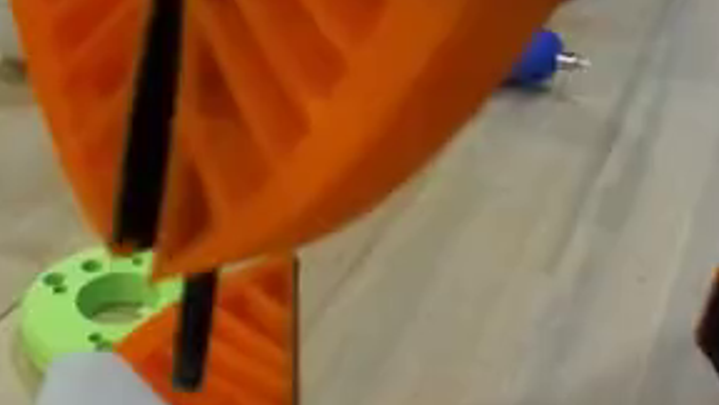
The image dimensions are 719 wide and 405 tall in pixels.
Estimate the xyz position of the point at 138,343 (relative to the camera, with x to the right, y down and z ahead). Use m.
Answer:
(-0.032, 0.021, 0.131)

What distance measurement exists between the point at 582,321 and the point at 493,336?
0.153 feet

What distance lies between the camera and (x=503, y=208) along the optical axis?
526mm

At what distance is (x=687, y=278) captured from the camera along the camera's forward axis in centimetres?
48.2

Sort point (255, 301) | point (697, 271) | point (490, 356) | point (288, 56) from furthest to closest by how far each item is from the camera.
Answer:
point (697, 271)
point (490, 356)
point (255, 301)
point (288, 56)

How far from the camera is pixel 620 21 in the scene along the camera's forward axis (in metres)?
0.770

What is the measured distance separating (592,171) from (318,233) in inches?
18.28

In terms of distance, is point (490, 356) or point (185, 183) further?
point (490, 356)

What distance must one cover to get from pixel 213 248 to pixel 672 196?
469mm

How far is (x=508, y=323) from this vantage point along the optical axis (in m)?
0.442

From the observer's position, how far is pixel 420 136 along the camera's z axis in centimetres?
11.5

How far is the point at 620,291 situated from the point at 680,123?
0.657 ft

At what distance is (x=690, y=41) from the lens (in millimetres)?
746

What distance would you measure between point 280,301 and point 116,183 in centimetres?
3.4

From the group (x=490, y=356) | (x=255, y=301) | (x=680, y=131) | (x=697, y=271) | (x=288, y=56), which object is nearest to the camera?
(x=288, y=56)

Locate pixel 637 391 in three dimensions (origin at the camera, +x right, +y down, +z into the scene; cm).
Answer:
(12.2, 8.4, 41.0)

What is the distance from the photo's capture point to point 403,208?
1.708ft

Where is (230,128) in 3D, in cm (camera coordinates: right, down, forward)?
(-1.8, -1.0, 12.4)

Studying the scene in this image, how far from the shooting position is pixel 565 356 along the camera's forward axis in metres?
0.426

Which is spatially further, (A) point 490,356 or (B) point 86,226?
(B) point 86,226

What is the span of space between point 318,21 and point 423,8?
1.5cm

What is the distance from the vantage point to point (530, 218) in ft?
1.708

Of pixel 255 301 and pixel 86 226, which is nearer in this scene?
pixel 255 301
